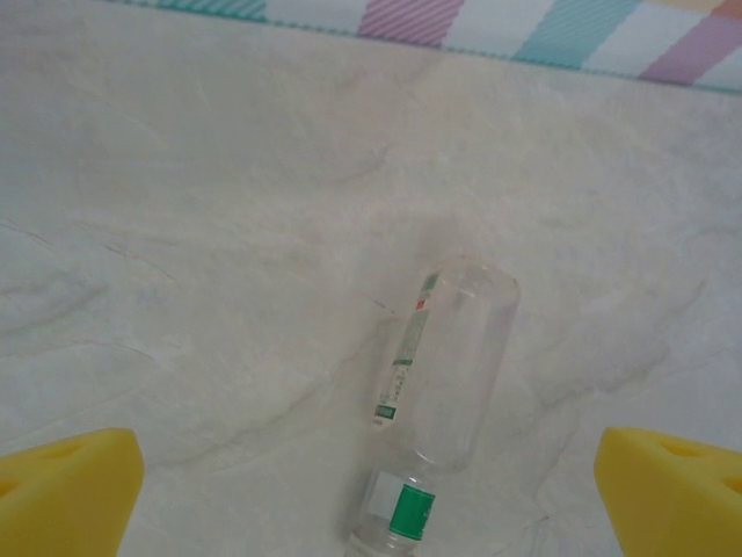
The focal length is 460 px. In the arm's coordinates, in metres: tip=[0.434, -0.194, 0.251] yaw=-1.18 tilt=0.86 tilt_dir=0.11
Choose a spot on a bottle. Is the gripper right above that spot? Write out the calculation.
Bottle: pixel (434, 399)
Where the gripper would land: (257, 453)
Gap right in the image ≈ 0.098 m
Gap up in the image ≈ 0.030 m
Image right, in the arm's axes = (cos(yaw), sin(yaw)) = (cos(-1.18), sin(-1.18)) = (0.381, -0.925)
Image up, in the arm's axes = (-sin(yaw), cos(yaw)) = (0.925, 0.381)
Move = gap right × image right + gap up × image up = 0.098 × (0.381, -0.925) + 0.030 × (0.925, 0.381) = (0.065, -0.079) m
New position = tip + move = (0.434, -0.194) + (0.065, -0.079) = (0.499, -0.273) m
Length of the move = √(0.065² + (-0.079)²) = 0.102 m
Lined up (within 0.02 m)? 0.102 ≥ 0.02, so no
